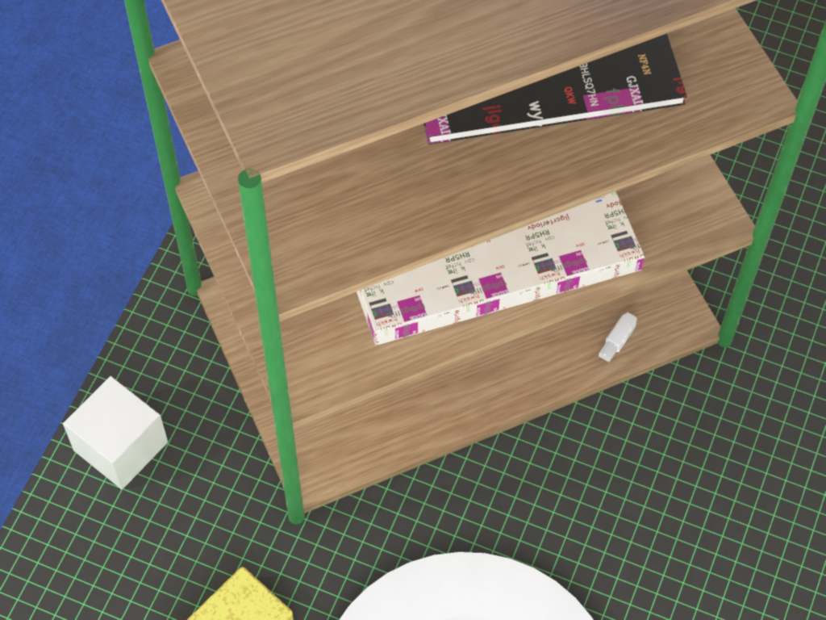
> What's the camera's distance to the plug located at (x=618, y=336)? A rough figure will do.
Around 164 cm.
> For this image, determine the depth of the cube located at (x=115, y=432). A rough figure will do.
Around 155 cm.
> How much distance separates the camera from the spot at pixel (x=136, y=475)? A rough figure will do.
Around 159 cm.
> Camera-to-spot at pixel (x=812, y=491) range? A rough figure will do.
Around 159 cm.
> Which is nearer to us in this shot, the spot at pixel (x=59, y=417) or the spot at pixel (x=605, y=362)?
The spot at pixel (x=605, y=362).
